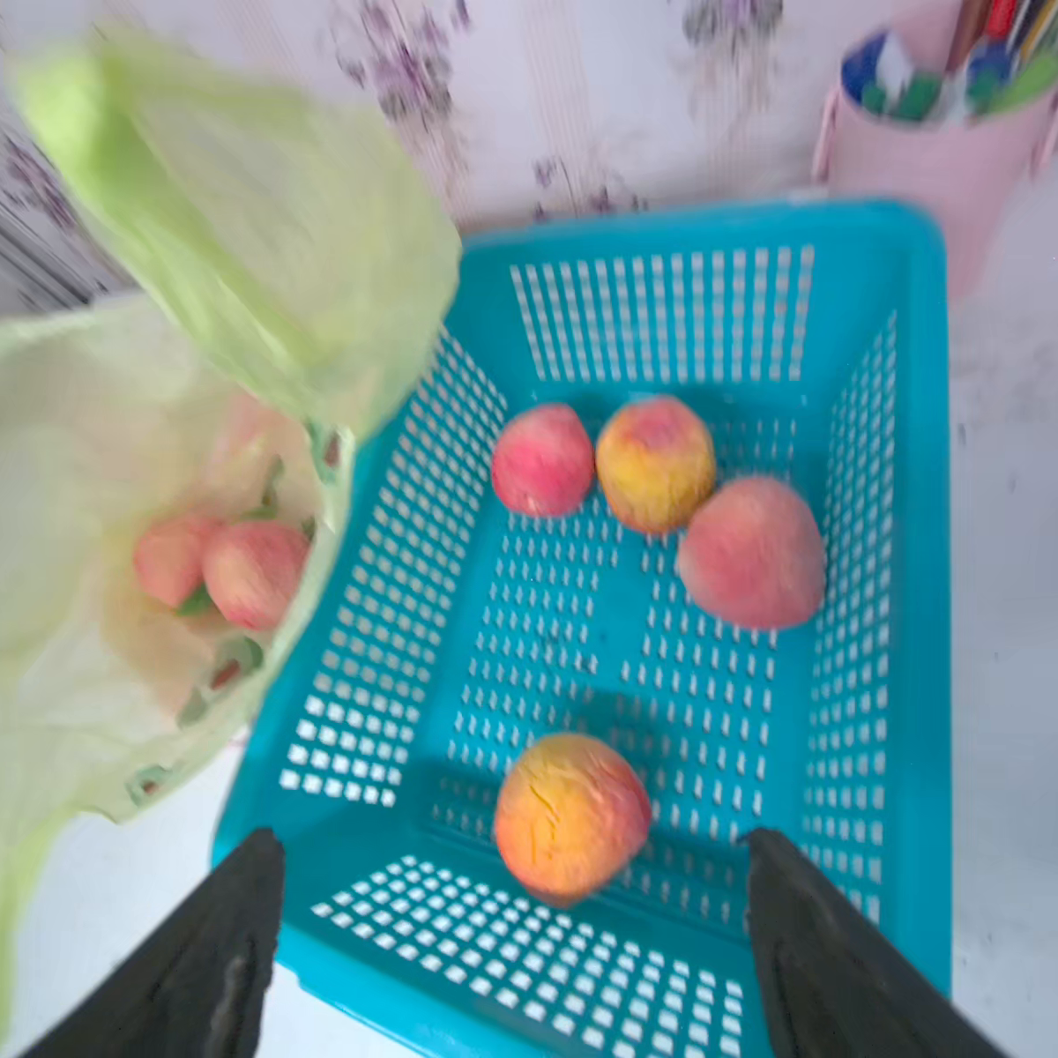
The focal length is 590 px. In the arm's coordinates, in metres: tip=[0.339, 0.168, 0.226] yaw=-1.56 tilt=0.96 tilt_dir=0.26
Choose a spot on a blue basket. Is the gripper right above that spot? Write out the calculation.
Blue basket: at (705, 226)
Going straight down, the gripper lands at: (660, 848)
Offset right in the picture ≈ 0.060 m
Offset up in the picture ≈ 0.268 m
Picture right, in the arm's axes = (cos(yaw), sin(yaw)) = (cos(-1.56), sin(-1.56)) = (0.011, -1.000)
Picture up, in the arm's axes = (-sin(yaw), cos(yaw)) = (1.000, 0.011)
Move = offset right × picture right + offset up × picture up = 0.060 × (0.011, -1.000) + 0.268 × (1.000, 0.011) = (0.269, -0.057) m
New position = tip + move = (0.339, 0.168) + (0.269, -0.057) = (0.608, 0.111) m
Distance to move = √(0.269² + (-0.057)²) = 0.275 m
Lined up (within 0.02 m)? 0.275 ≥ 0.02, so no
